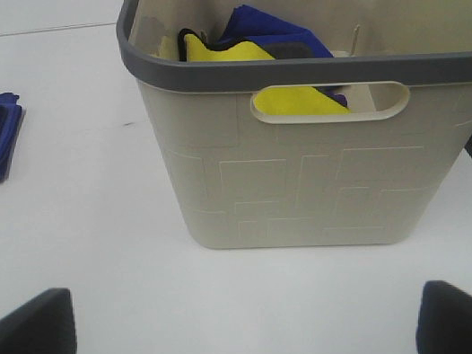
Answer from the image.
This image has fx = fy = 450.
Relative to the camera, the yellow cloth at column 275, row 101 sits at a depth of 0.46 m.
With the gripper as reference, the yellow cloth at column 275, row 101 sits to the right.
